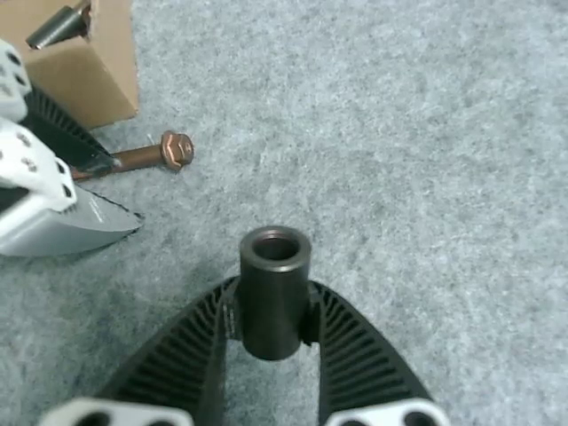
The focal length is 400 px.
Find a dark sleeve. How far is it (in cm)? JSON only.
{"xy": [273, 306], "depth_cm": 10.9}
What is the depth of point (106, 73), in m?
0.201
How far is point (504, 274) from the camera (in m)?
0.160
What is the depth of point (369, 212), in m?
0.179
